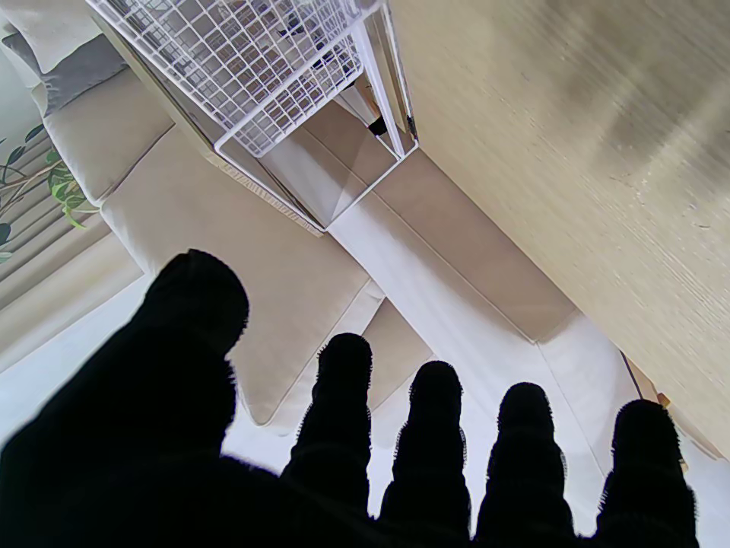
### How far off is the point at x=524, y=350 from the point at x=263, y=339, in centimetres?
I'd say 32.3 cm.

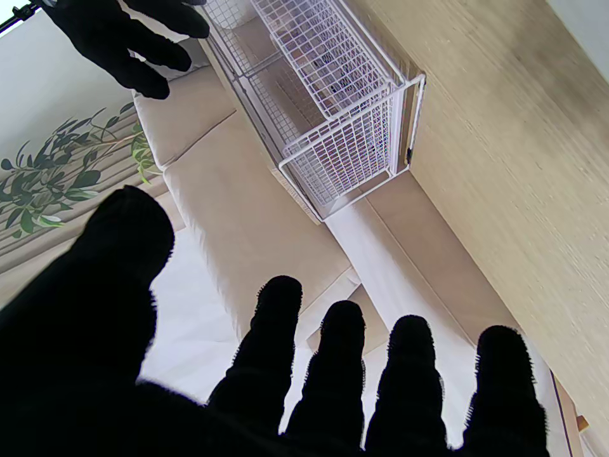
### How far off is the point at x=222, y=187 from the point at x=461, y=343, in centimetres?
I'd say 46.1 cm.

